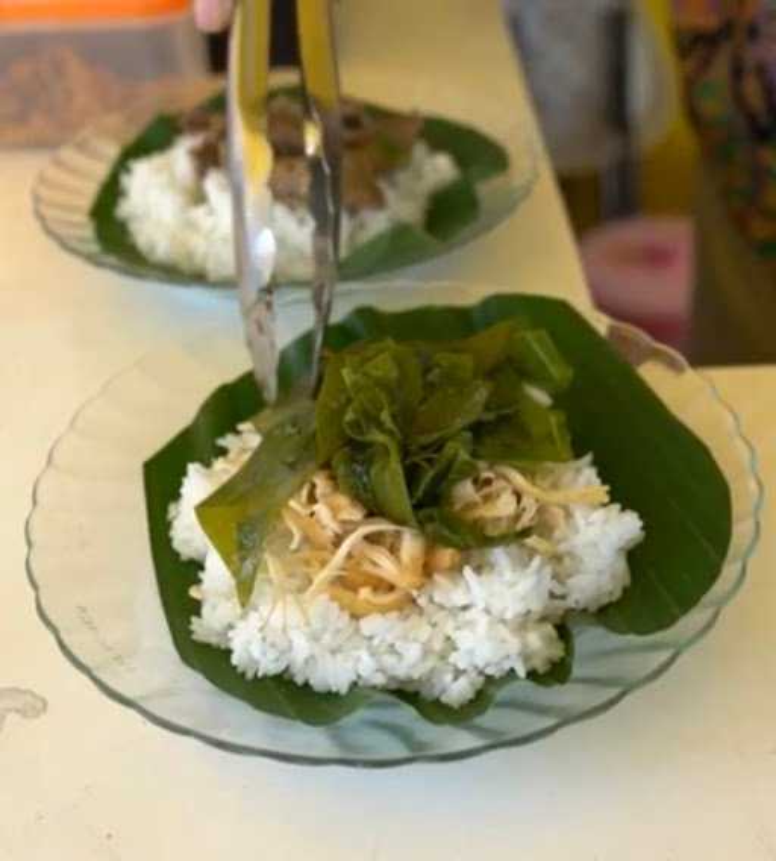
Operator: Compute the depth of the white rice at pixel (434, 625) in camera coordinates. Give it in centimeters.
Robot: 77.2 cm
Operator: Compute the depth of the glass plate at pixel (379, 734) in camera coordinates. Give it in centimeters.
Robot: 75.6 cm
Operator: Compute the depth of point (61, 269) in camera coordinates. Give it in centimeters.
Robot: 108.8 cm
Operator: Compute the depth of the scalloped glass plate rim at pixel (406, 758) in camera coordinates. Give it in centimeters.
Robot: 73.9 cm
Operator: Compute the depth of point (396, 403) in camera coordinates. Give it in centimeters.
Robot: 81.4 cm
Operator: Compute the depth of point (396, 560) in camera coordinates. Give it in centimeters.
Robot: 77.9 cm
